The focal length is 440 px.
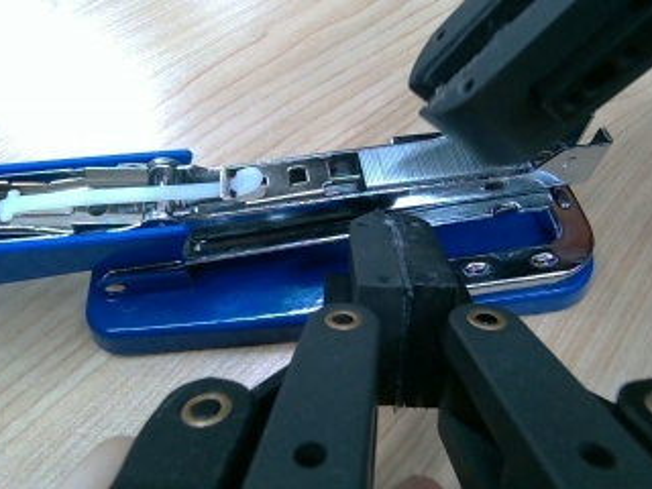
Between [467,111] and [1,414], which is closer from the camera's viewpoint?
[467,111]

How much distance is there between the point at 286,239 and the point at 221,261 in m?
0.02

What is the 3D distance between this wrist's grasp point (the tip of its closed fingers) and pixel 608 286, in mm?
69

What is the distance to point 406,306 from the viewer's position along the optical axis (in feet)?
0.20

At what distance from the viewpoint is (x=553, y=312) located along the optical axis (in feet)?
0.39

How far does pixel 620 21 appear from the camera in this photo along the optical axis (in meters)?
0.07

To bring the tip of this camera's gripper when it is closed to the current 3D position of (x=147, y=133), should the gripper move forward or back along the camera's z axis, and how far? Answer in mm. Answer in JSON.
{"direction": "forward", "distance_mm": 49}

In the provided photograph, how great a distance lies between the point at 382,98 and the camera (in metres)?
0.17

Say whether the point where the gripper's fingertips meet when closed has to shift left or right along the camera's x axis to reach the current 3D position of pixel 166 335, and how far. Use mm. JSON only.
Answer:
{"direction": "left", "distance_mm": 52}

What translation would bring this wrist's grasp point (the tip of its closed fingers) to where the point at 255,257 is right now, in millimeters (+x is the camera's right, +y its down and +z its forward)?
(-32, 1, 3)

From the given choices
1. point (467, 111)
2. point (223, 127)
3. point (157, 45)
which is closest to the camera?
point (467, 111)

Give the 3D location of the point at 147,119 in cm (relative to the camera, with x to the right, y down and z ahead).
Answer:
(-6.5, -4.6, 16.4)

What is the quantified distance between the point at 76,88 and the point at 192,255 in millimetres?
114

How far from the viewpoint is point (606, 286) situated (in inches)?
4.86

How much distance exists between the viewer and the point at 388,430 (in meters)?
0.10

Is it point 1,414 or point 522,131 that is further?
point 1,414

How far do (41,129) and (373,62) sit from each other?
128mm

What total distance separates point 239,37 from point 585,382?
0.600 feet

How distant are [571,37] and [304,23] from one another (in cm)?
15.5

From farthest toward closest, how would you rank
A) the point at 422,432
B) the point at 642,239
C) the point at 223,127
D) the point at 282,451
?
1. the point at 223,127
2. the point at 642,239
3. the point at 422,432
4. the point at 282,451

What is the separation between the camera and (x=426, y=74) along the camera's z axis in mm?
93

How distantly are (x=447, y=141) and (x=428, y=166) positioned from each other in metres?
0.01

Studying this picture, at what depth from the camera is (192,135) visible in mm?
159

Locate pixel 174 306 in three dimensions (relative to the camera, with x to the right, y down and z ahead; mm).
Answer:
(-37, 15, 109)

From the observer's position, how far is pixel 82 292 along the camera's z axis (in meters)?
0.12

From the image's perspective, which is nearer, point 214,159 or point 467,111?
point 467,111

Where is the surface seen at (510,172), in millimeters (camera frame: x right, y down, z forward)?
(45, -18, 107)
